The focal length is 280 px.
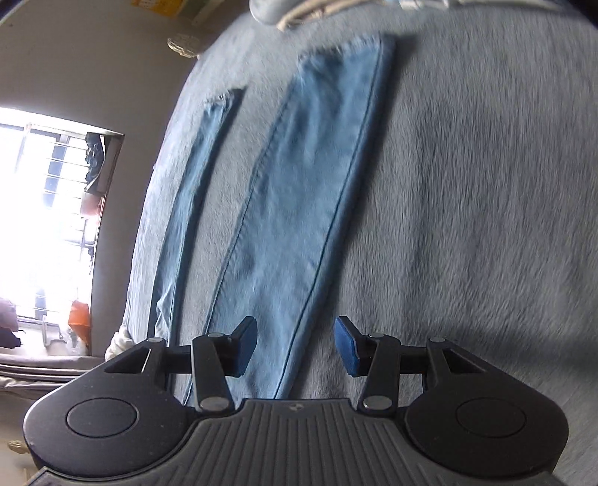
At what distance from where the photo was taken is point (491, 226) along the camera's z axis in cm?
13.7

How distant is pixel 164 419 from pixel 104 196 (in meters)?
1.720

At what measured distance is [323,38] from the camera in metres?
0.266

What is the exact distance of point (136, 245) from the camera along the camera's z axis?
77.2 cm

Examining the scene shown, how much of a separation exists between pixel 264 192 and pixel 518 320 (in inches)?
10.41

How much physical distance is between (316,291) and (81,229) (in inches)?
90.99

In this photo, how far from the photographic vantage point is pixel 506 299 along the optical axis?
0.412ft

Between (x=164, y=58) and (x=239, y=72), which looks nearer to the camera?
(x=239, y=72)

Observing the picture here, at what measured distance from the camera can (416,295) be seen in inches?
6.81

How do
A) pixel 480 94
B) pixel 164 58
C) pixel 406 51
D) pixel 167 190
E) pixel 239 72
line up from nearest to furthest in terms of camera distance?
pixel 480 94
pixel 406 51
pixel 239 72
pixel 167 190
pixel 164 58

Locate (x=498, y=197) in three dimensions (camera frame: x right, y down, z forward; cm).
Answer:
(12.0, -3.5, 13.4)

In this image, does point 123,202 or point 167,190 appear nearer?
point 167,190

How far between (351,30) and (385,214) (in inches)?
8.86

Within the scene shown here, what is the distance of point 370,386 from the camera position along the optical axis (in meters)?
0.064

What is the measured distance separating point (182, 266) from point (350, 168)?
35.3 cm

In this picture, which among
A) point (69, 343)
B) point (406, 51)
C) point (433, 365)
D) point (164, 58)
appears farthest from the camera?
point (69, 343)

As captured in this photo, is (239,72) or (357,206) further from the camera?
(239,72)

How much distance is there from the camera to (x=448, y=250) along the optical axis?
15.8 cm

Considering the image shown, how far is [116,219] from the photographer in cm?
131.6

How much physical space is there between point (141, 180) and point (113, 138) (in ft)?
1.107

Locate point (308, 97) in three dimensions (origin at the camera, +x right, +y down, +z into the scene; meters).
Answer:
(0.010, -0.171, 0.264)

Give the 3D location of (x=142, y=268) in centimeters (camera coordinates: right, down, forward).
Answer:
(-41.0, 3.2, 64.5)

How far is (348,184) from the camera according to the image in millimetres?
216
